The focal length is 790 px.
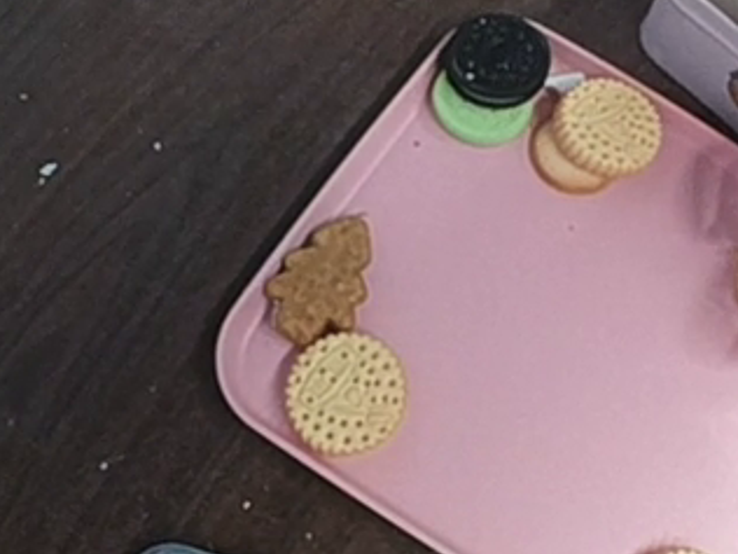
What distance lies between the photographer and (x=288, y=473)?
0.30 metres

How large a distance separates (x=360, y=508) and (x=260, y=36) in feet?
0.74

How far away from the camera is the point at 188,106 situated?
359mm

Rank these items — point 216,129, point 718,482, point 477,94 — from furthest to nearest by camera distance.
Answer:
point 216,129 > point 477,94 > point 718,482

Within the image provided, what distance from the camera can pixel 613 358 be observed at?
0.31 metres

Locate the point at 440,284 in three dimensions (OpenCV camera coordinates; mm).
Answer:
(29, 3, 321)

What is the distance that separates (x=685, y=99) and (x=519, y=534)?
217 millimetres

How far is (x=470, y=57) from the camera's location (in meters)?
0.33

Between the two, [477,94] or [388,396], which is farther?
[477,94]

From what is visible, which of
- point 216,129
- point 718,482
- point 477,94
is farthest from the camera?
point 216,129

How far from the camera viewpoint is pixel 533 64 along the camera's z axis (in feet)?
1.09

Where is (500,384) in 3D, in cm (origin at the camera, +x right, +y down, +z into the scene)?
(5.2, 4.2, 30.6)

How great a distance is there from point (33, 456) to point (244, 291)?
0.12 meters

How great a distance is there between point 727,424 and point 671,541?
5.5 centimetres

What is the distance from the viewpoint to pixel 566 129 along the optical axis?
0.32 metres

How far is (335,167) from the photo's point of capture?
344 millimetres

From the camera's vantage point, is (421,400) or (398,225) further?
(398,225)

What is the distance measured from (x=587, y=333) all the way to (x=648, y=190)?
0.240 feet

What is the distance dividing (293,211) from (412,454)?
116 millimetres

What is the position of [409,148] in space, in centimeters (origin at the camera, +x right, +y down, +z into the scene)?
(1.7, -5.6, 34.2)

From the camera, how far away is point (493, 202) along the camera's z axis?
33.2cm

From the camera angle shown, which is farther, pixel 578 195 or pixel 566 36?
pixel 566 36

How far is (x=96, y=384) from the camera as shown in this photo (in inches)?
12.51
